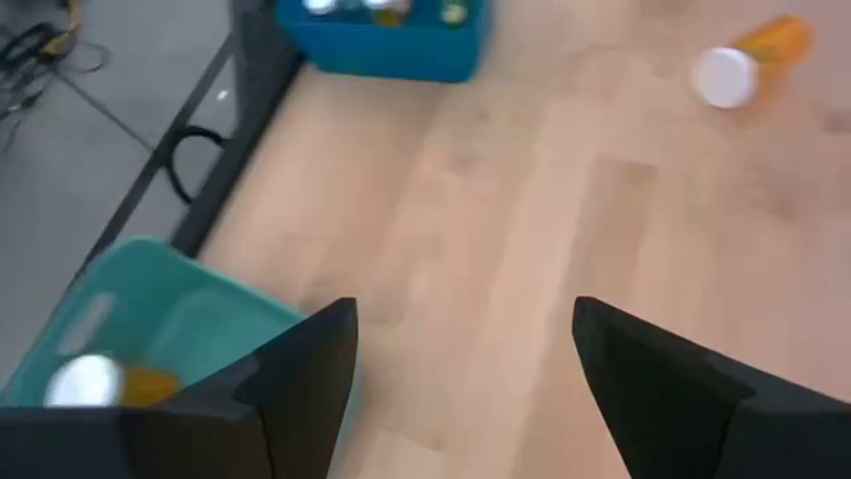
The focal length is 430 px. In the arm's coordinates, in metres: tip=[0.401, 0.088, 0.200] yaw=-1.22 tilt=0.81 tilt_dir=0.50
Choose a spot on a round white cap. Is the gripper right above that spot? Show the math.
Round white cap: at (87, 379)
Spot straight below the gripper: (492, 401)
Offset right in the picture ≈ -0.250 m
Offset up in the picture ≈ 0.009 m
Picture right, in the arm's axes = (cos(yaw), sin(yaw)) = (cos(-1.22), sin(-1.22)) = (0.344, -0.939)
Picture up, in the arm's axes = (-sin(yaw), cos(yaw)) = (0.939, 0.344)
Move = offset right × picture right + offset up × picture up = -0.250 × (0.344, -0.939) + 0.009 × (0.939, 0.344) = (-0.078, 0.238) m
Goal = tip + move = (0.401, 0.088) + (-0.078, 0.238) = (0.323, 0.326) m
Distance to move = √((-0.078)² + 0.238²) = 0.250 m
Lined up (within 0.02 m)? 0.250 ≥ 0.02, so no
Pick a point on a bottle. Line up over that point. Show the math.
Bottle: at (737, 71)
Spot straight below the gripper: (492, 401)
Offset right in the picture ≈ 0.194 m
Offset up in the picture ≈ 0.218 m
Picture right, in the arm's axes = (cos(yaw), sin(yaw)) = (cos(-1.22), sin(-1.22)) = (0.344, -0.939)
Picture up, in the arm's axes = (-sin(yaw), cos(yaw)) = (0.939, 0.344)
Move = offset right × picture right + offset up × picture up = 0.194 × (0.344, -0.939) + 0.218 × (0.939, 0.344) = (0.271, -0.107) m
Goal = tip + move = (0.401, 0.088) + (0.271, -0.107) = (0.672, -0.019) m
Distance to move = √(0.271² + (-0.107)²) = 0.291 m
Lined up already (within 0.02 m)? 0.291 ≥ 0.02, so no
